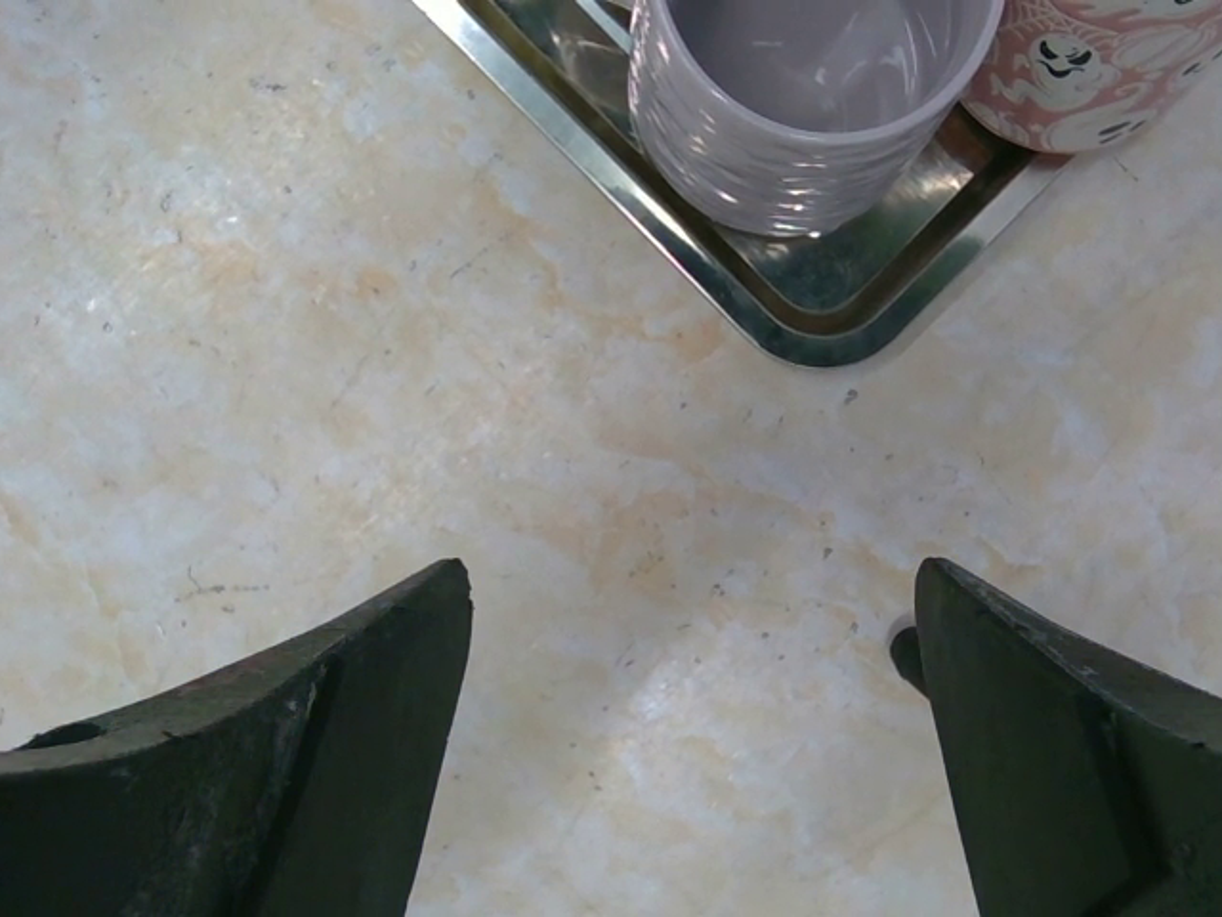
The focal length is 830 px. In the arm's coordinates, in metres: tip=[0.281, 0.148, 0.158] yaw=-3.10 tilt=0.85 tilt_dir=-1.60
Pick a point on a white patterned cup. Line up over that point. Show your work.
White patterned cup: at (795, 94)
Going straight down, the gripper lands at: (666, 510)
Error right in the image ≈ 0.043 m
Error up in the image ≈ 0.145 m
Image right, in the arm's axes = (cos(yaw), sin(yaw)) = (cos(-3.10), sin(-3.10)) = (-0.999, -0.042)
Image up, in the arm's axes = (-sin(yaw), cos(yaw)) = (0.042, -0.999)
Move = error right × image right + error up × image up = 0.043 × (-0.999, -0.042) + 0.145 × (0.042, -0.999) = (-0.037, -0.147) m
Goal = tip + move = (0.281, 0.148) + (-0.037, -0.147) = (0.244, 0.001) m
Length of the move = √((-0.037)² + (-0.147)²) = 0.152 m
Lined up before moving (within 0.02 m)? 0.152 ≥ 0.02, so no
